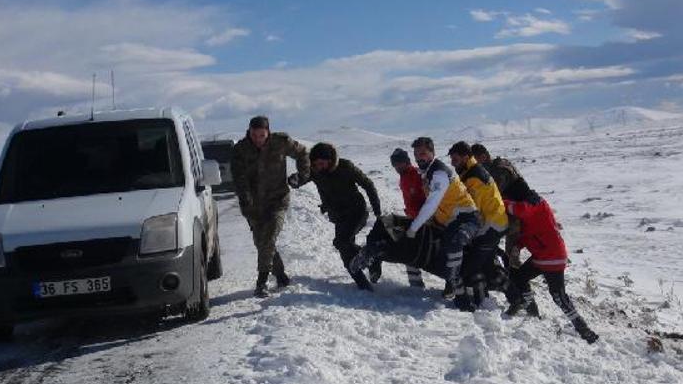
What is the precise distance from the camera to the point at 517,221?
7302mm

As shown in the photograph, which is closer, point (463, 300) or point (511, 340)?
point (511, 340)

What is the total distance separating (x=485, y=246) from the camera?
699 centimetres

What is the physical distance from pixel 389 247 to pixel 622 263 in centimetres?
752

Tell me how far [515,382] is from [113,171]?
3.90 metres

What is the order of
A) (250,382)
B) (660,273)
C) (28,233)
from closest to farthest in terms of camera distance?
(250,382) → (28,233) → (660,273)

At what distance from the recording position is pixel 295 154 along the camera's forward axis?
743cm

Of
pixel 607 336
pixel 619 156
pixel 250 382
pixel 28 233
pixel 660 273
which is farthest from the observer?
pixel 619 156

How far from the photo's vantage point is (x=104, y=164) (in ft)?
21.2

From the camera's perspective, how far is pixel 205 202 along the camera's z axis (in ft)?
23.9

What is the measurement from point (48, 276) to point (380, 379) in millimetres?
2655

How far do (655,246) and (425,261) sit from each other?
9.43m

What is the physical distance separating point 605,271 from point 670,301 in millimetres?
2402

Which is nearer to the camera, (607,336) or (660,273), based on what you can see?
(607,336)

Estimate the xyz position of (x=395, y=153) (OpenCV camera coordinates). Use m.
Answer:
(0.56, -0.40, 7.37)

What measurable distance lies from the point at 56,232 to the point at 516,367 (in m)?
3.60

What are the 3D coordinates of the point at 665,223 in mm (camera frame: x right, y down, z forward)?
(8289, 806, 18162)

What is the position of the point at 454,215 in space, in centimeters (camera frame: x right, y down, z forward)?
(109, 23, 687)

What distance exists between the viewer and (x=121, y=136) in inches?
260

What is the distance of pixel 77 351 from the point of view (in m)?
5.67

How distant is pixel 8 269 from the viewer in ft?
17.8

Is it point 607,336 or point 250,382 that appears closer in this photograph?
point 250,382

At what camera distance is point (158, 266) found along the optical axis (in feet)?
18.1
